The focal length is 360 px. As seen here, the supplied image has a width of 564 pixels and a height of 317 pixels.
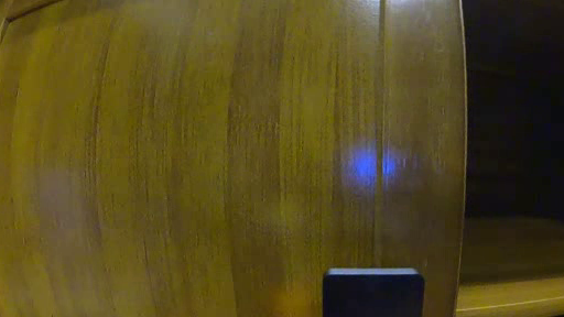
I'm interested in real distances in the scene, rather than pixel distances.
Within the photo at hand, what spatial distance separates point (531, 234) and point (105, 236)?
0.34 metres

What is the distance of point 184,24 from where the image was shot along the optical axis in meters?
0.14

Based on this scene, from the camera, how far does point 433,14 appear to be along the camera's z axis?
0.13 m

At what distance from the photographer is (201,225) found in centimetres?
13.5

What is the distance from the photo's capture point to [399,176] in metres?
0.12

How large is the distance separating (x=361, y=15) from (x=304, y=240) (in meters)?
0.10

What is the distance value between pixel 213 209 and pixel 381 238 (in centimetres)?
6.6

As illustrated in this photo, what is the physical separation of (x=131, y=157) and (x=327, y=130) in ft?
0.26

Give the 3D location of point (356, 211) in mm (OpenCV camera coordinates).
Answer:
(27, 22, 127)

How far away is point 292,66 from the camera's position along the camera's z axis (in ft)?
0.43

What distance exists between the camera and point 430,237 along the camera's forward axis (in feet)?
0.40

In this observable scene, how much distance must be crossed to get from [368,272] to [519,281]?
0.388 feet

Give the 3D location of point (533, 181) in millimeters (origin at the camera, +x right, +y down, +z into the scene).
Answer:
(364, 23, 421)

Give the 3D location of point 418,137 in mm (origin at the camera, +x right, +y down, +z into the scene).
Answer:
(50, -10, 125)

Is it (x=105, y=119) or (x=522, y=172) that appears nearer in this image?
(x=105, y=119)

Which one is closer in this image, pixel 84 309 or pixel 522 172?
pixel 84 309

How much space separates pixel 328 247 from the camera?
12.8 cm

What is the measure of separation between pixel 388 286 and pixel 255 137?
7.7 centimetres

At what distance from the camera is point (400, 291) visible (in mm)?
89

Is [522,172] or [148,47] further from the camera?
[522,172]

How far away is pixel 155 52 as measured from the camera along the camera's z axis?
5.42 inches
